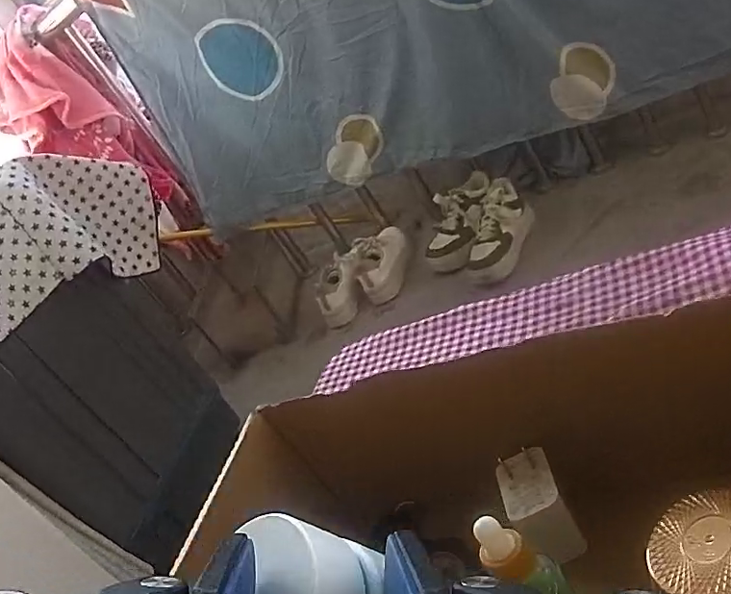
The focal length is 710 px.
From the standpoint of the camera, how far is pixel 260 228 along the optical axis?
6.058 ft

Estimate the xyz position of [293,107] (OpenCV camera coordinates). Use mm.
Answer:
(-157, -432, 1589)

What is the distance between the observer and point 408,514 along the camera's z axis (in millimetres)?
406

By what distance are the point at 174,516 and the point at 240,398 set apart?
0.385m

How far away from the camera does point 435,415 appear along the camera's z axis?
35.8cm

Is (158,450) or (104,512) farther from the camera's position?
(158,450)

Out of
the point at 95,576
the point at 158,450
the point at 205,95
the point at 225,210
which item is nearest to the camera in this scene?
the point at 95,576

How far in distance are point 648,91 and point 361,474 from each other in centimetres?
122.9

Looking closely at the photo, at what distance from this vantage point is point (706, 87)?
53.19 inches

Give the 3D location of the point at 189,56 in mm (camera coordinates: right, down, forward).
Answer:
(-396, -564, 1568)

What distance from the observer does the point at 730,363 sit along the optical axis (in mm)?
275

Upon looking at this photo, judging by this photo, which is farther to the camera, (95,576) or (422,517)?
(95,576)

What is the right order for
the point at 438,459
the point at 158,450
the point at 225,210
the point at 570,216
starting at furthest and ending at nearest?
1. the point at 225,210
2. the point at 570,216
3. the point at 158,450
4. the point at 438,459

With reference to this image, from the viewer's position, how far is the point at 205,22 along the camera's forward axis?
59.36 inches

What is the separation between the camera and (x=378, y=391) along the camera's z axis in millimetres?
362

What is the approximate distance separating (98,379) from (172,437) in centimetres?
19.5

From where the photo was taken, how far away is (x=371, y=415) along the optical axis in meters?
0.374

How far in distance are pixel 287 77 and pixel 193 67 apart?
0.229 meters

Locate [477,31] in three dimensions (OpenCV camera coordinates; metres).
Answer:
(0.228, -0.537, 1.373)

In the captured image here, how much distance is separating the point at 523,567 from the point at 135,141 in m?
1.724

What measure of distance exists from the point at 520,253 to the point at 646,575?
3.906ft

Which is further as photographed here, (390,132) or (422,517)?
(390,132)

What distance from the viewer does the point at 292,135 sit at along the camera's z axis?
5.358ft
